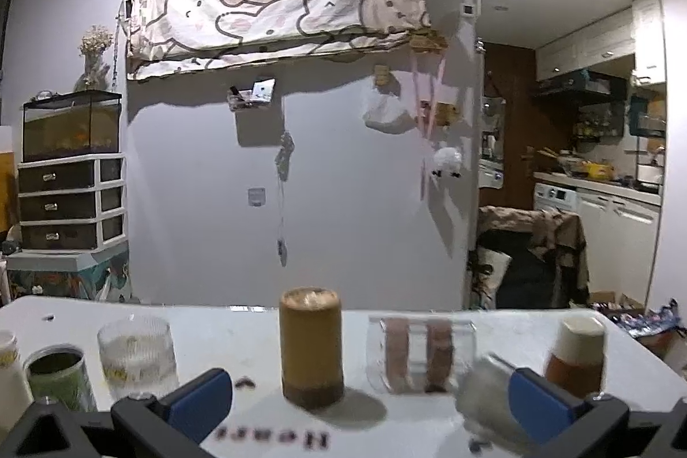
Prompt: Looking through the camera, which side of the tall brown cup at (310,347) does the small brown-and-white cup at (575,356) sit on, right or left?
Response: Right.

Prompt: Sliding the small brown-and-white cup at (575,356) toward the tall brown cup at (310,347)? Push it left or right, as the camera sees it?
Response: Left.

